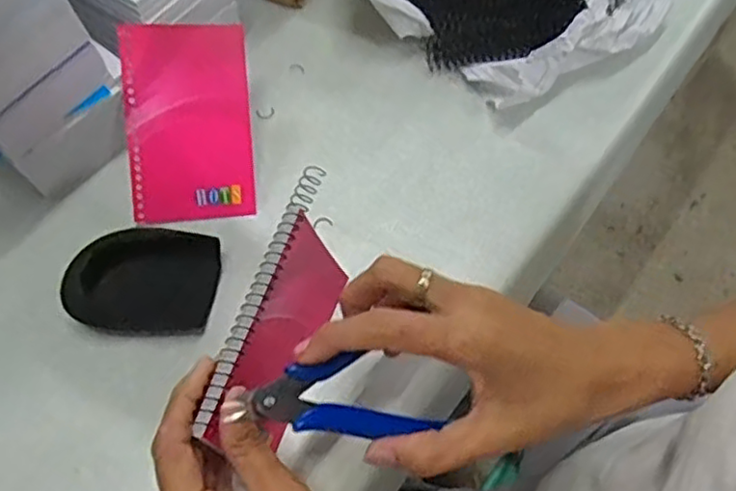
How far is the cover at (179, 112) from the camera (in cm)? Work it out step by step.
Edge pixels: (178, 24), (192, 221)
Real size ≈ 13.4 cm
Apparent size = sqrt((192 - 178)^2 + (221 - 24)^2) = 197 px
Focal length ≈ 660 px
Depth = focal length * real size / apparent size = 660 * 13.4 / 197 = 44.9 cm
